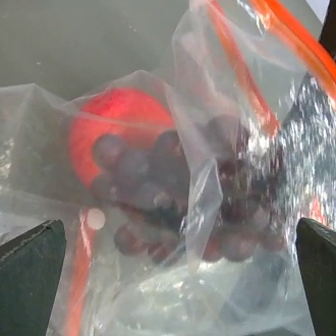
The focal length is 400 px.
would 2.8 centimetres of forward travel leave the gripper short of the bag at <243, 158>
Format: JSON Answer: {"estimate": true}
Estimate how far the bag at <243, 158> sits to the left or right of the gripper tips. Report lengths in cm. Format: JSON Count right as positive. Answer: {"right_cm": 2.9}
